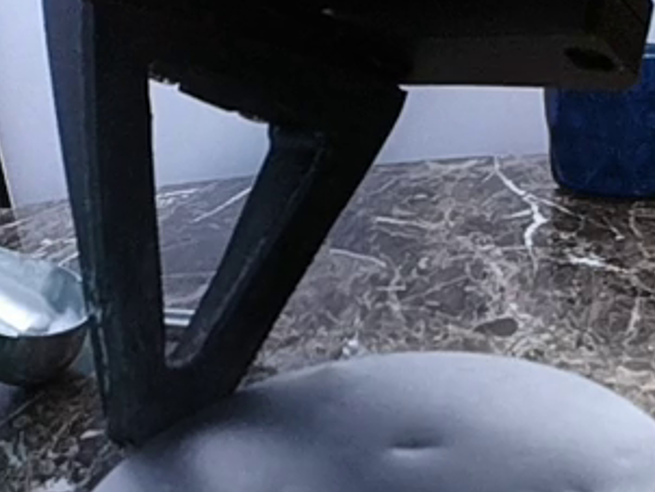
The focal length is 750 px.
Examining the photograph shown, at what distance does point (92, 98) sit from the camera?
0.100 m

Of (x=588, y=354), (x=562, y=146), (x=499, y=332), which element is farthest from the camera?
(x=562, y=146)

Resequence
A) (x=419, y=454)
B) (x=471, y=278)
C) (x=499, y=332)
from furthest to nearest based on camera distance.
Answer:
(x=471, y=278) → (x=499, y=332) → (x=419, y=454)

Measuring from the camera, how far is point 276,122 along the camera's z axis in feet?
0.413

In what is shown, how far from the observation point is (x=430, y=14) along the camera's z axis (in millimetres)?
111

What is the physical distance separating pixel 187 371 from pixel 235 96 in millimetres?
44

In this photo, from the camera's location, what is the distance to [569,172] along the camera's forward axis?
428 mm

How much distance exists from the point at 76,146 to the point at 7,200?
683mm

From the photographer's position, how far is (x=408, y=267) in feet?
1.147

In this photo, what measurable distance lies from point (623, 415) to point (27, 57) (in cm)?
70.5

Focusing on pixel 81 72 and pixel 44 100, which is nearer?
pixel 81 72

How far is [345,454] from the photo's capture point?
0.094 metres

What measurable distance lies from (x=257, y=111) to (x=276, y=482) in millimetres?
60

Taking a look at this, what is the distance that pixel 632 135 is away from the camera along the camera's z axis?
39.3 centimetres

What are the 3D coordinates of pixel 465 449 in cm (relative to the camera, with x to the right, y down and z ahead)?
(1.7, 2.6, 9.0)

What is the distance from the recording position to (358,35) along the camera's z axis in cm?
12.4

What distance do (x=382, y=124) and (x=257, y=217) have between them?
0.030 metres

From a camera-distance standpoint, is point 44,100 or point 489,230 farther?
point 44,100

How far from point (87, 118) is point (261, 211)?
1.56 inches

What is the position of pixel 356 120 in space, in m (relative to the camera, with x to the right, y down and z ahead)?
(0.005, -0.023, 0.135)

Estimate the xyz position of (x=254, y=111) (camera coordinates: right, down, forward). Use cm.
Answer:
(-1.2, -2.2, 12.1)

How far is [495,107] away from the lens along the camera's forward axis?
0.582m

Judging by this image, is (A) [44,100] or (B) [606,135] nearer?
(B) [606,135]
